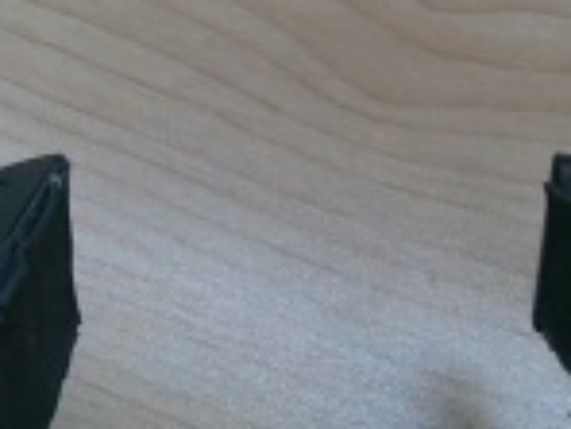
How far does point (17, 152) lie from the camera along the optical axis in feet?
0.491

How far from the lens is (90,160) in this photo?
0.489 ft

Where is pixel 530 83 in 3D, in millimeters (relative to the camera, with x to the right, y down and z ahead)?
(45, -24, 157)

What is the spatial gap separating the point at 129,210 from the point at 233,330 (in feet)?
0.093

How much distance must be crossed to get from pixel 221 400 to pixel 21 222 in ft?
0.192

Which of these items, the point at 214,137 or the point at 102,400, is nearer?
the point at 102,400

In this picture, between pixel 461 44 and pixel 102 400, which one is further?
pixel 461 44

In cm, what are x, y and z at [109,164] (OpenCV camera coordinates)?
(-3.2, -0.9, 14.9)

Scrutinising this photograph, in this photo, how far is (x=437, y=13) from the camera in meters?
0.165

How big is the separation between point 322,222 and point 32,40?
6.9cm

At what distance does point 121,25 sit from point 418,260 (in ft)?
0.244

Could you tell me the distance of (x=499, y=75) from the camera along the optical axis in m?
0.158

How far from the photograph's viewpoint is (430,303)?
0.137 m

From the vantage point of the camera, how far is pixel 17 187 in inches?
3.42

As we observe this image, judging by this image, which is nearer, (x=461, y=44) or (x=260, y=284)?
(x=260, y=284)

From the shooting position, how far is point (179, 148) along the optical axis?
0.150m

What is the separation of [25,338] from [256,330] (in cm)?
6.0

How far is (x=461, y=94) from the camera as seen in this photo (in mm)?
156

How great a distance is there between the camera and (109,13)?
0.165 metres

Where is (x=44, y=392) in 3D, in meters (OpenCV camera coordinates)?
(-0.024, 0.018, 0.084)
